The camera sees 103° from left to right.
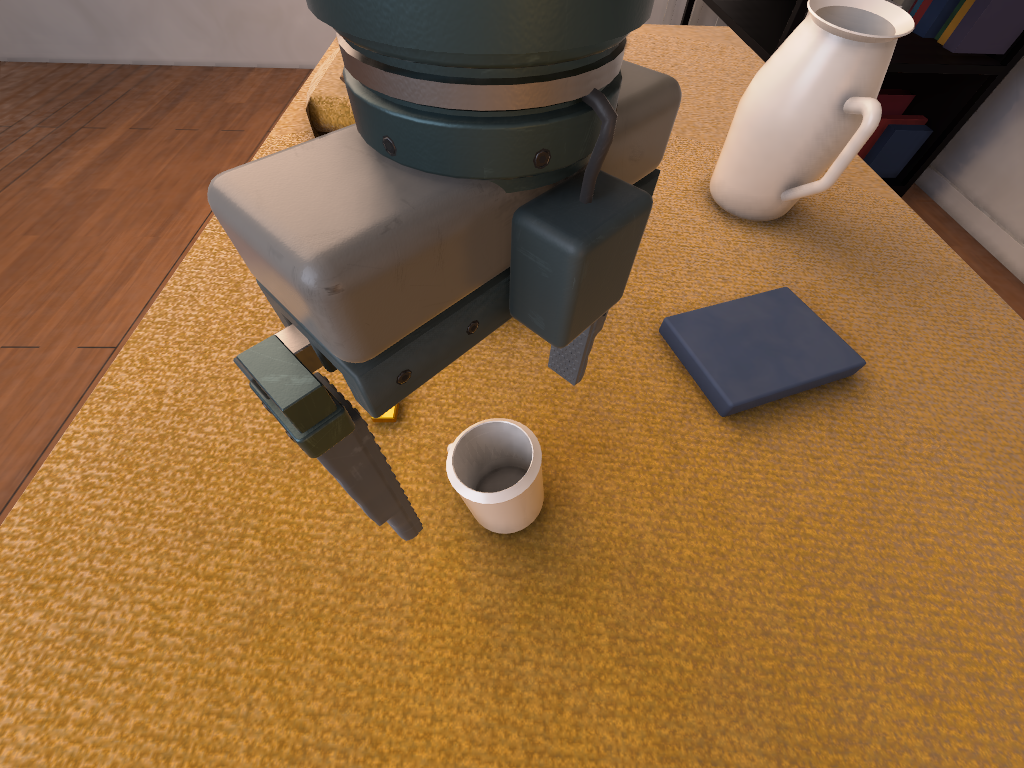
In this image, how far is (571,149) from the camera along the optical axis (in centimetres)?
8.6

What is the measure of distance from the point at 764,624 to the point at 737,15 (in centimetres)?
264.5

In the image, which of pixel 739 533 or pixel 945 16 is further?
pixel 945 16

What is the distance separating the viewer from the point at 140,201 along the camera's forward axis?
1.928 meters

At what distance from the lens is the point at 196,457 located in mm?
386

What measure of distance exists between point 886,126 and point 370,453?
9.289 ft

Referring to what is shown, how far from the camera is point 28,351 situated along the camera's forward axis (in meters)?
1.408

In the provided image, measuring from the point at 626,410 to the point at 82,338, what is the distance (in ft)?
6.393

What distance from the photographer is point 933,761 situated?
275 millimetres

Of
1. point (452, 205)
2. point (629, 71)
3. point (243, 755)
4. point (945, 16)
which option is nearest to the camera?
point (452, 205)

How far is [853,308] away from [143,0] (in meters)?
4.188

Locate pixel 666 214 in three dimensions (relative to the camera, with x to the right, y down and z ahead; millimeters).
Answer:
(242, -265, 635)

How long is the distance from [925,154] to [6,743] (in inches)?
122.52

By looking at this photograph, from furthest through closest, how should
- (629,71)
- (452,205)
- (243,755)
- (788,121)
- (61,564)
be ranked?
(788,121) > (61,564) > (243,755) > (629,71) > (452,205)

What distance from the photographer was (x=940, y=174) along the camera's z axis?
2088mm

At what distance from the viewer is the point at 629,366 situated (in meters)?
0.462

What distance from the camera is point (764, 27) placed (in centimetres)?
181.8

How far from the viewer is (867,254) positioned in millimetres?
590

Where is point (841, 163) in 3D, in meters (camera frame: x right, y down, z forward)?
(0.392, -0.262, 0.483)

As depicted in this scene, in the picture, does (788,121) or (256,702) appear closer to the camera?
(256,702)

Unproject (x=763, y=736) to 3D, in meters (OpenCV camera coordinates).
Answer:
(0.174, 0.243, 0.280)

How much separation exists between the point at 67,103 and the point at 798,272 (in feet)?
13.095
